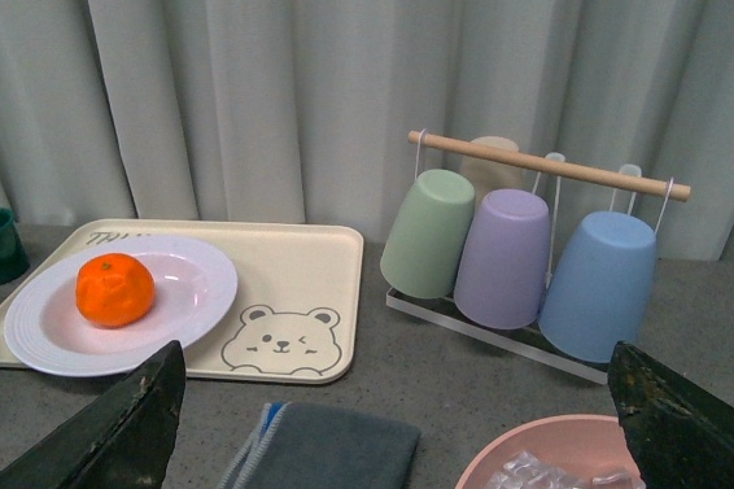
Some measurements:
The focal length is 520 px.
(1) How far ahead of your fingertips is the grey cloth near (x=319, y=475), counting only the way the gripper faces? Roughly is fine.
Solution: 16 cm
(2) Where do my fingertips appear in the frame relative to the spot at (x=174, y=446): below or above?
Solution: above
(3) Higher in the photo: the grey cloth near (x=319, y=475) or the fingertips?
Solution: the fingertips
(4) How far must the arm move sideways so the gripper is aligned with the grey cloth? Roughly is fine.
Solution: 3 cm to the left
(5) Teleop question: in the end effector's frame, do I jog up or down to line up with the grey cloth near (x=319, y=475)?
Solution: down
